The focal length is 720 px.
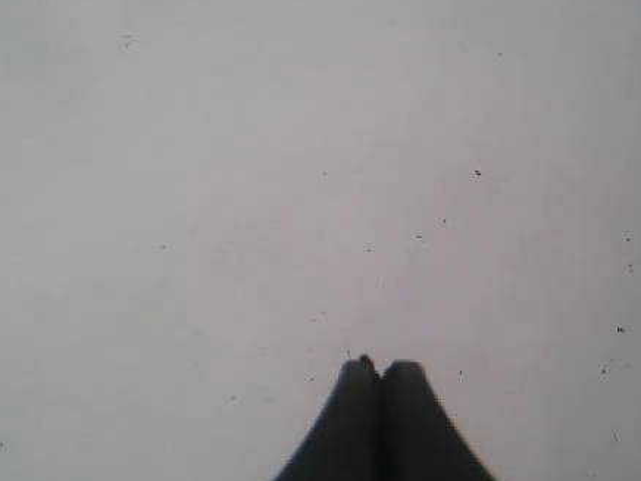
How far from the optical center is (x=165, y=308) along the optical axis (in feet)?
1.031

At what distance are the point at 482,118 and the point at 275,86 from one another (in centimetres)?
12.2

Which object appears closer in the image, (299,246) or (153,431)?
(153,431)

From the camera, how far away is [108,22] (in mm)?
482

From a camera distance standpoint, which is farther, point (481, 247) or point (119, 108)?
point (119, 108)

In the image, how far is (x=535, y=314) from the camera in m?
0.287

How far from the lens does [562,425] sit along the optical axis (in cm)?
25.1

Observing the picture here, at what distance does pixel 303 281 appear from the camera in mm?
315

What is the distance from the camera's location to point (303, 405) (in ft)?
0.891

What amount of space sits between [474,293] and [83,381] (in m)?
0.160

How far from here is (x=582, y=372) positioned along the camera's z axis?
266 millimetres

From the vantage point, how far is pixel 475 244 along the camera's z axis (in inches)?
12.58

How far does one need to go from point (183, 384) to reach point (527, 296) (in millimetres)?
142

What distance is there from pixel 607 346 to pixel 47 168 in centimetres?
28.6

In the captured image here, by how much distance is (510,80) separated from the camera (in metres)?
0.406

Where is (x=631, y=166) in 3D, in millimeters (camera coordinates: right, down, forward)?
(153, -36, 346)

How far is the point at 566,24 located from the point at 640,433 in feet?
0.925

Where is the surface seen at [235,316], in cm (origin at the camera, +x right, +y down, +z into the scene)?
(-3.5, 3.2, 30.6)

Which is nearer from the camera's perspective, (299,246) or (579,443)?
(579,443)

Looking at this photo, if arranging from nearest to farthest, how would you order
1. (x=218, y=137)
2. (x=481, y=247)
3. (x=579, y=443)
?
(x=579, y=443), (x=481, y=247), (x=218, y=137)

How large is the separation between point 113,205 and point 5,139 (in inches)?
3.56

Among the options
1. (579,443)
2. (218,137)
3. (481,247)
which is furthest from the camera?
(218,137)

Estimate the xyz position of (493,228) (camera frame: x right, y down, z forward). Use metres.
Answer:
(0.079, -0.005, 0.326)
